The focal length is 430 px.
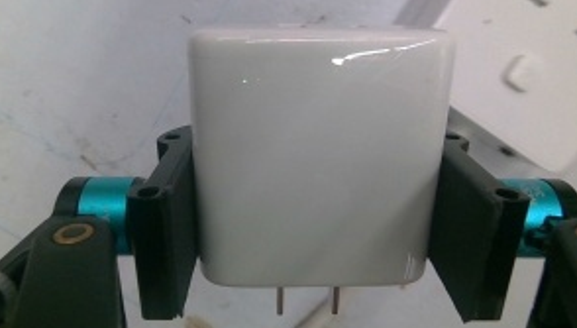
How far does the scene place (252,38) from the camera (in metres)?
0.079

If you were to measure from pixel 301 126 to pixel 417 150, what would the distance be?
0.078ft

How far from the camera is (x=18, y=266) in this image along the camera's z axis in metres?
0.071

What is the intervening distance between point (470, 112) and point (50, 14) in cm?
19.6

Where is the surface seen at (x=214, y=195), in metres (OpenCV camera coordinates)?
(-0.015, 0.006, 0.088)

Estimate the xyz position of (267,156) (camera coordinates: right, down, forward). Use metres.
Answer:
(-0.004, -0.002, 0.085)

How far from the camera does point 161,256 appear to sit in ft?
0.252

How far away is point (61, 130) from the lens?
20.4 centimetres

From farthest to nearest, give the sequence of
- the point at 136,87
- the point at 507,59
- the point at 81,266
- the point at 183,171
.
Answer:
1. the point at 136,87
2. the point at 507,59
3. the point at 183,171
4. the point at 81,266

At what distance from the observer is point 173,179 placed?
80 millimetres

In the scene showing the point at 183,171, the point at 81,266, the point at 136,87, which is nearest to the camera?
the point at 81,266

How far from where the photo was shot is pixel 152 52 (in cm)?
19.9

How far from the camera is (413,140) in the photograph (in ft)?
0.282

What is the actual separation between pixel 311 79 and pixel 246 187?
0.083 feet

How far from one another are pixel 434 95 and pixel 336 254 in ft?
0.126

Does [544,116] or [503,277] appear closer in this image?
[503,277]

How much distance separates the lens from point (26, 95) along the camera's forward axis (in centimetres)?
20.0

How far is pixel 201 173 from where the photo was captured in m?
0.088

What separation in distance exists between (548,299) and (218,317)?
0.184 m

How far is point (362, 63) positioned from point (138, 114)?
0.152 metres

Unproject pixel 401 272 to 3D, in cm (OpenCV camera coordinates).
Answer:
(2.5, 2.4, 9.5)

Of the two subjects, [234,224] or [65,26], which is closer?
[234,224]

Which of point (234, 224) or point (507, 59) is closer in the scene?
point (234, 224)
